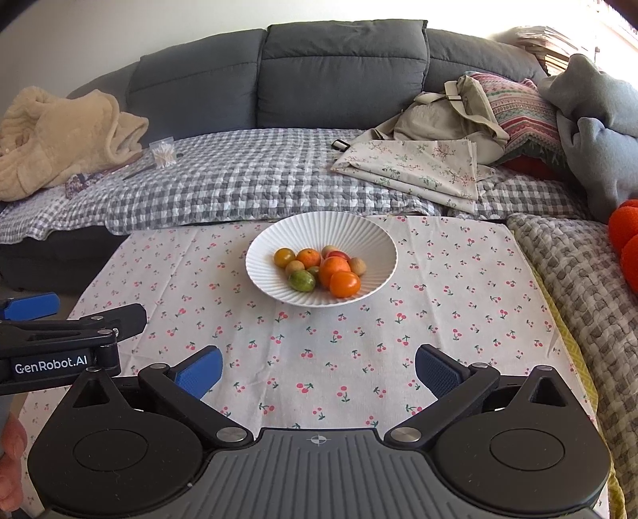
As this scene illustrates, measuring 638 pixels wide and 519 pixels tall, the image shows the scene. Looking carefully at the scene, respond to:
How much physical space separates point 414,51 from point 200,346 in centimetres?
105.3

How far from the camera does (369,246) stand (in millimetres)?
448

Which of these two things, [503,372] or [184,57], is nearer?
[503,372]

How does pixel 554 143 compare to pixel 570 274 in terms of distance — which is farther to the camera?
pixel 554 143

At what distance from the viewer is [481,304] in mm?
377

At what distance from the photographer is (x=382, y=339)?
349 mm

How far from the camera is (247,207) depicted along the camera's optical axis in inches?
21.96

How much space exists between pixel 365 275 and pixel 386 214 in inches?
6.82

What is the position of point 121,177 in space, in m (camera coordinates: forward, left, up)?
(0.745, 0.624, 0.309)

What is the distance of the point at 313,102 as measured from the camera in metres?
0.862

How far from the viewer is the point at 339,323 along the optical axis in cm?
37.3

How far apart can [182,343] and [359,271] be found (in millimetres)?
259

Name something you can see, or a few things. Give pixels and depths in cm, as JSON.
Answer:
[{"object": "small fruits", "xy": [324, 271], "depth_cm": 38.0}, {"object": "cherry-print cloth", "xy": [319, 351], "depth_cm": 34.1}]

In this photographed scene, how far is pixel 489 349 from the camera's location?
1.047 feet

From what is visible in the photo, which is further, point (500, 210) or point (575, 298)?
point (500, 210)

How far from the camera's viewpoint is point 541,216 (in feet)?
1.680

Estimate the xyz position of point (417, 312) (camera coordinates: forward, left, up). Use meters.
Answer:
(0.377, -0.128, -0.048)

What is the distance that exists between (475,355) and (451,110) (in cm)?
68.5
